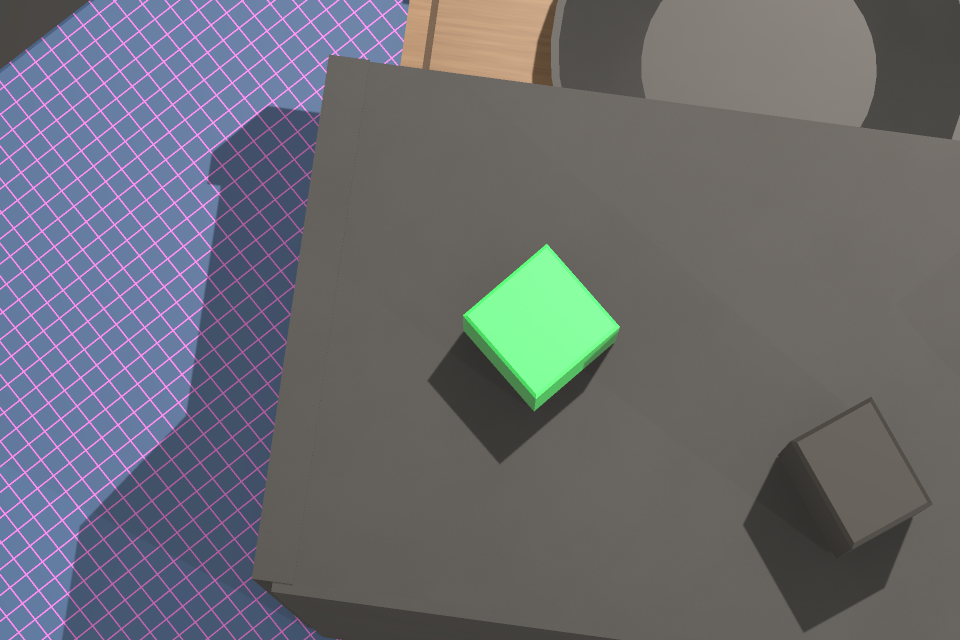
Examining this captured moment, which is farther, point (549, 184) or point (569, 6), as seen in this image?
point (569, 6)

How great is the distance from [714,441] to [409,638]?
0.864 ft

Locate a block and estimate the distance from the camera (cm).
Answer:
[854, 477], 102.2 cm

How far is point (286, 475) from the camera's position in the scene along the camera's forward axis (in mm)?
1070

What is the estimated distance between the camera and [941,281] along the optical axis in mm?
1080

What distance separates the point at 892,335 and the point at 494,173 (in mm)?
150

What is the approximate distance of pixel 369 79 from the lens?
1.09 meters

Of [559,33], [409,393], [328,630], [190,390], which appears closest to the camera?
[409,393]

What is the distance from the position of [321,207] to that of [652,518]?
0.519ft

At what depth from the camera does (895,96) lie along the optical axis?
1.16 meters

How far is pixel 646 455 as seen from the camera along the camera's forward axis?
1.07 meters

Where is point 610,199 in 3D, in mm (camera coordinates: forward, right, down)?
(1084, 46, -42)

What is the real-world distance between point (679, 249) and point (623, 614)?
0.13 m

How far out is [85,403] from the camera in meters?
1.43

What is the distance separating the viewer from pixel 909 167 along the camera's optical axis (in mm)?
1086

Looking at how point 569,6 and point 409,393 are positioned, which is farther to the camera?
point 569,6

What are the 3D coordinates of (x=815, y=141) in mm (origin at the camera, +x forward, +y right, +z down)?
(1087, 118, -63)

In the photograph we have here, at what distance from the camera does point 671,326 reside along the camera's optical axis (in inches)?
42.42
